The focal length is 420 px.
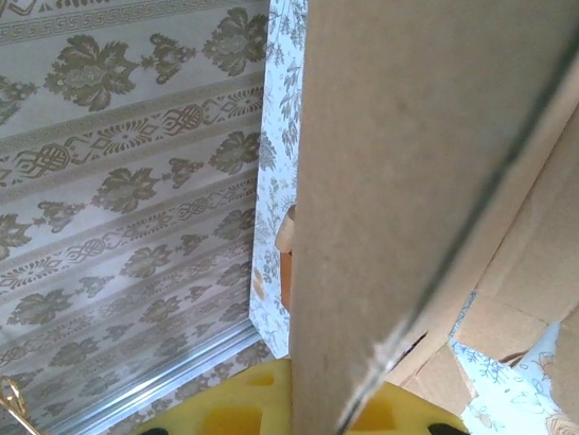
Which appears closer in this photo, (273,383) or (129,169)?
(273,383)

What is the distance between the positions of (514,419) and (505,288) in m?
0.131

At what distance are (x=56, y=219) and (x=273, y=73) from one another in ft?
0.871

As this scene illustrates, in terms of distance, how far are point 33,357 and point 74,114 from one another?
0.383m

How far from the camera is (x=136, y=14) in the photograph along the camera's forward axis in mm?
328

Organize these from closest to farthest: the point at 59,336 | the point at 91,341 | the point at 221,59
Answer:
the point at 221,59
the point at 59,336
the point at 91,341

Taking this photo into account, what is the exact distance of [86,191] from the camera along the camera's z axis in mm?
422

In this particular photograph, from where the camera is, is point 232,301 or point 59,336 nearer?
point 59,336

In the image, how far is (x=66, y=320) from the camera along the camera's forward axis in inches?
21.58

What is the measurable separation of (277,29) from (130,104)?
0.493ft

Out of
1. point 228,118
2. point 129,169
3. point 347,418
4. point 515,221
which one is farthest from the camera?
point 228,118

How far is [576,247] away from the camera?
0.212 meters

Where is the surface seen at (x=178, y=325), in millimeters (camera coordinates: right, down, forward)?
(-198, 192, 738)

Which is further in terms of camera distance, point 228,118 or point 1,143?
point 228,118

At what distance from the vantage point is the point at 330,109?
6.2cm

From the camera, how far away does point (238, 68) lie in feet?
1.377

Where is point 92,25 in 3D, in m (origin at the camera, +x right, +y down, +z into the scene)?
(-0.151, -0.147, 0.316)

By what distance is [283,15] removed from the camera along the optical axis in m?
0.358

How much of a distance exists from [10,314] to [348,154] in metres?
0.551

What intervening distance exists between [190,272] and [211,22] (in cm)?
38.3

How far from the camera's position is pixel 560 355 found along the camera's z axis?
0.252 metres

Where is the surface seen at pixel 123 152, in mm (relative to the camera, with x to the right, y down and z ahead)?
(-166, -65, 413)

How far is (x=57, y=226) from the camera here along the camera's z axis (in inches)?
17.02
